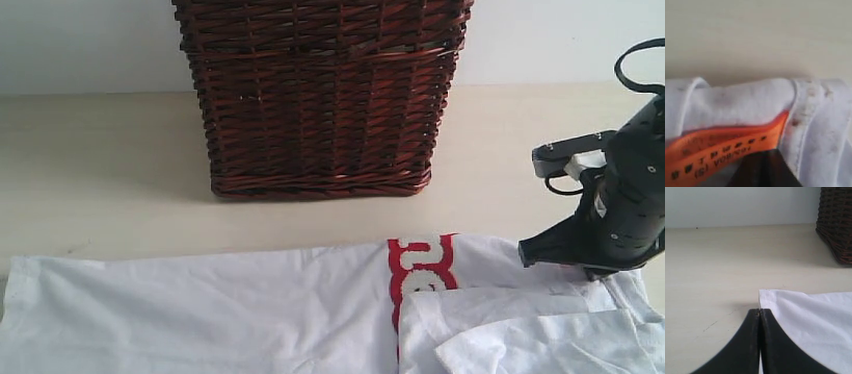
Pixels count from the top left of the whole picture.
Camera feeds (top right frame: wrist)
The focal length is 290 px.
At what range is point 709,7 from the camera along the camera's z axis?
12.2 cm

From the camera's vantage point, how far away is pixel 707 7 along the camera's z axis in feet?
0.399

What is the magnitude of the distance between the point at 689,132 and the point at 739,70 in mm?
38

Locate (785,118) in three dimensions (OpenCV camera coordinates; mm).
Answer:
(10, 9, 108)

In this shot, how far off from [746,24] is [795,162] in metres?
0.062

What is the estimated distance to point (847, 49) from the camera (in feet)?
0.444

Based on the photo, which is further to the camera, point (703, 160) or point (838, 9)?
point (838, 9)

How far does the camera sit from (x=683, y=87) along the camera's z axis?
10.4 cm

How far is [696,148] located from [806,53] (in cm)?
6.6

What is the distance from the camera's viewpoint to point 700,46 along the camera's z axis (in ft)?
0.401

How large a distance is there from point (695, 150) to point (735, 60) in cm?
4.4

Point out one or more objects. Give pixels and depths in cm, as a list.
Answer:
- orange tag (713, 158): 9.9 cm

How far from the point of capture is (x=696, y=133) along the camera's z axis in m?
0.100

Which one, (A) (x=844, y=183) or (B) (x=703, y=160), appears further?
(A) (x=844, y=183)

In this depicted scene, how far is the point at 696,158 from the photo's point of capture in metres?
0.097

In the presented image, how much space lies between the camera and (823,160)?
0.119 m

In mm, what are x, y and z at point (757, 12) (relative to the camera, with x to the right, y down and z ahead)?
(-1, -36, 126)
